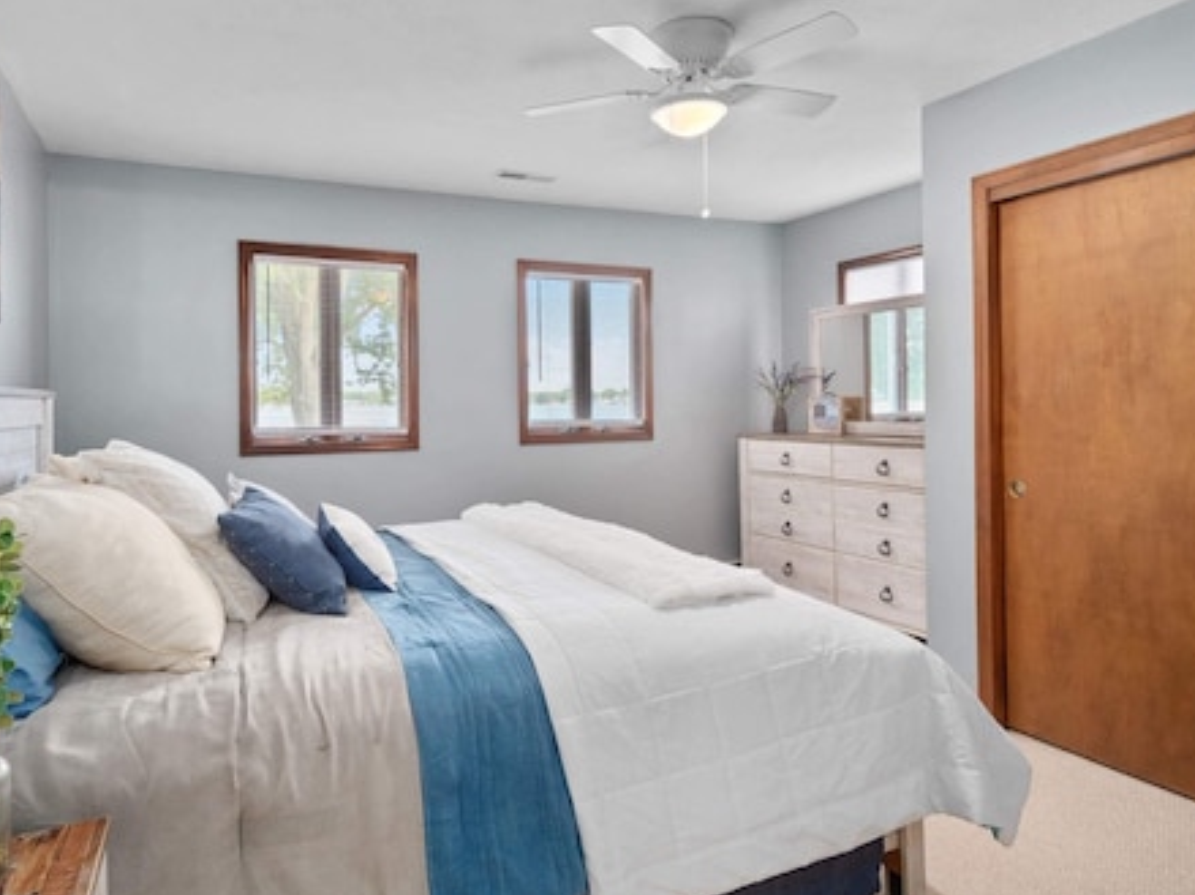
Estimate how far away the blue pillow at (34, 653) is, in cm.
141.8
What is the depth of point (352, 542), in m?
2.207
